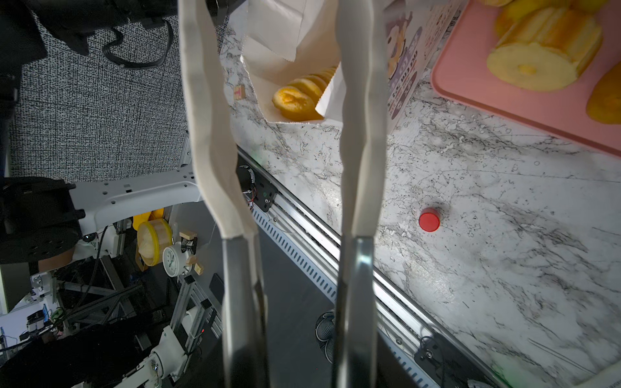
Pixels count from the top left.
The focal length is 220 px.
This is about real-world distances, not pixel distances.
Euclidean pixel (327, 257)–pixel (210, 269)	17.5 in
camera depth of pixel (446, 58)	13.2 in
camera range to pixel (285, 265)	21.7 in
